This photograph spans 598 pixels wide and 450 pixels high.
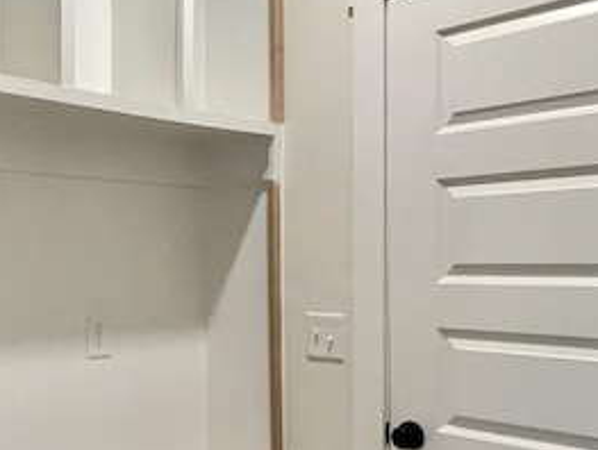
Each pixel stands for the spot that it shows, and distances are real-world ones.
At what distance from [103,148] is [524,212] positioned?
1.05m

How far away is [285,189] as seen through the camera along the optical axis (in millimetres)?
2072

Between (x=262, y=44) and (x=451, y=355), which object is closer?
(x=451, y=355)

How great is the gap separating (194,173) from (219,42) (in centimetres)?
41

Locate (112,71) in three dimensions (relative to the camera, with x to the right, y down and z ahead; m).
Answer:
(-0.53, -0.44, 2.00)

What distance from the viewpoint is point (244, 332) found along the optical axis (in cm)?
213

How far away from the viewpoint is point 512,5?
1714mm

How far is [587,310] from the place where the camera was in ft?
5.24

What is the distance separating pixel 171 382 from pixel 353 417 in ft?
1.84

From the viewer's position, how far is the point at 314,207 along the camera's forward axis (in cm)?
200

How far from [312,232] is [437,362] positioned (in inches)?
18.5

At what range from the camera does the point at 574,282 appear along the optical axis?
162 cm

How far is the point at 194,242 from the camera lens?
2.22 meters

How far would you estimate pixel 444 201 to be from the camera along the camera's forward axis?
1784 mm

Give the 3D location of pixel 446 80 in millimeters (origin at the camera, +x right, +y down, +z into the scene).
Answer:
(320, -328, 1793)

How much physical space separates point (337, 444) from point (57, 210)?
0.96 meters

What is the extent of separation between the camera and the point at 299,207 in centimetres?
204

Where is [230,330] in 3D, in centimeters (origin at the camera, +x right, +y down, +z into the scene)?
(-21, 32, 216)

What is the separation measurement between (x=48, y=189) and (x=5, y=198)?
0.13 m

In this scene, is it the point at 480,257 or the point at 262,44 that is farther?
the point at 262,44
